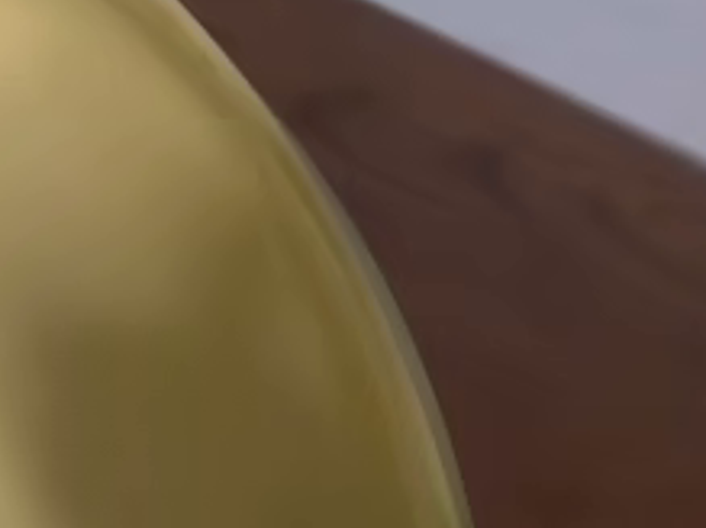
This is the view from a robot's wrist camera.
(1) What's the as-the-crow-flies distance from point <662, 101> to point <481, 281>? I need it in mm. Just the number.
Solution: 170
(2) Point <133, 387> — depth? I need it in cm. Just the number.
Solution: 12.6
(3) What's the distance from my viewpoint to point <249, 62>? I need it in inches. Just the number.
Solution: 19.5
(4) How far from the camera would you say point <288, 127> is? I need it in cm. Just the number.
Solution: 48.7
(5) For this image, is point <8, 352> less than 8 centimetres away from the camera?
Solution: nope
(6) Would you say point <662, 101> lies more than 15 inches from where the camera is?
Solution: yep
